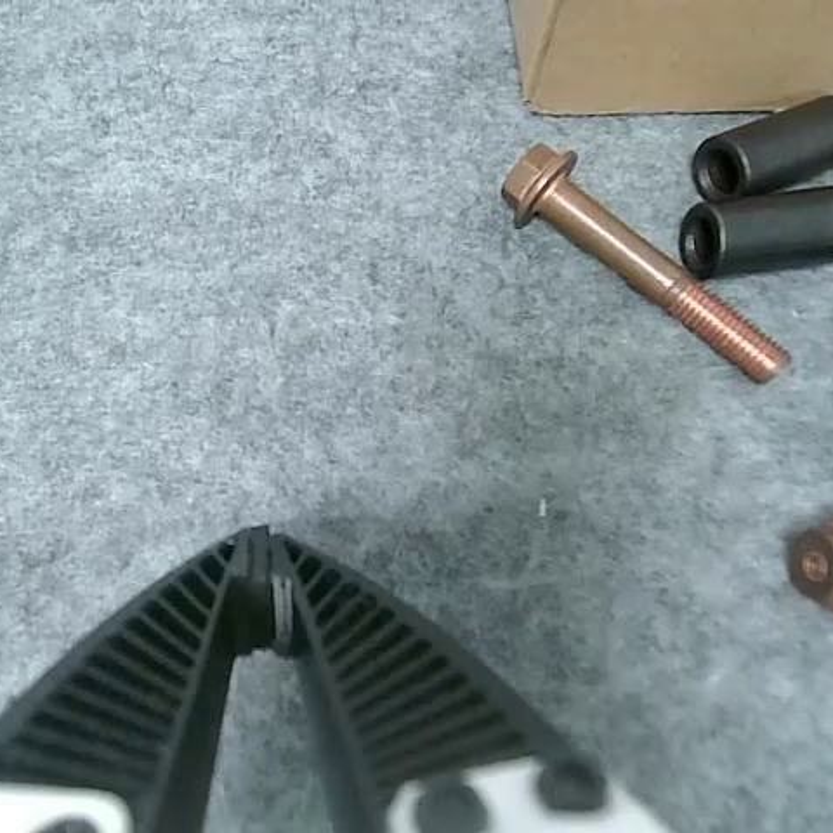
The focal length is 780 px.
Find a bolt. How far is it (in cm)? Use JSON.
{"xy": [642, 264], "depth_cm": 18.0}
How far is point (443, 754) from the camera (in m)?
0.081
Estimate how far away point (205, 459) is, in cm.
17.0
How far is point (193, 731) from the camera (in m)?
0.087
